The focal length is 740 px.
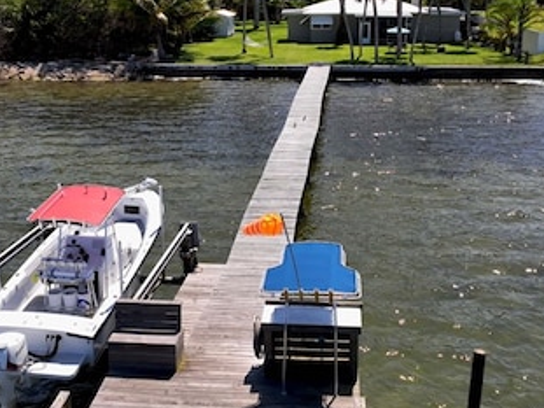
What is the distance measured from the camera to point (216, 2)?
71.9m

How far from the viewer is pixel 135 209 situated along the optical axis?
17.3 m

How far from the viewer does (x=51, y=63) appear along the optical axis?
50.0 m

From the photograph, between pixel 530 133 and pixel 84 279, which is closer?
pixel 84 279

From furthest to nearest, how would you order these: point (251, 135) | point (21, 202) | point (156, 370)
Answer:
point (251, 135), point (21, 202), point (156, 370)

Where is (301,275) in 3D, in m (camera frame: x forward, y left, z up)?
(11.11, -0.44, -1.04)

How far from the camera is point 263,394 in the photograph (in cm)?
1080

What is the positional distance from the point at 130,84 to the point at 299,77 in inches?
425

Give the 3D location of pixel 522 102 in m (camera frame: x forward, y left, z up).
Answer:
(39.91, -13.47, 5.50)

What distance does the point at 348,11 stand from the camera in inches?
2278

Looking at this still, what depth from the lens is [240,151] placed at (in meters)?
29.1

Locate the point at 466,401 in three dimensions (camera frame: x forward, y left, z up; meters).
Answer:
(13.08, -3.31, -3.34)

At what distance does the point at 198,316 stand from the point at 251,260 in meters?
2.79

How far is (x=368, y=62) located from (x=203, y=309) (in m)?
38.6

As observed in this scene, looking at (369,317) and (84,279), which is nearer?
(84,279)

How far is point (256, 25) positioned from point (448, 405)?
59.8 m

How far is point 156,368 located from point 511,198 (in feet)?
50.6

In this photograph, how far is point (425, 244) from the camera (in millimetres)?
19669

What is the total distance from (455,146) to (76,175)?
15.1 meters

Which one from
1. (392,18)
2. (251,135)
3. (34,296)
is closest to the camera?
(34,296)

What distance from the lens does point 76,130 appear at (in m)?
32.5

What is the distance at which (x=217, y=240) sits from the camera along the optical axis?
19737 mm
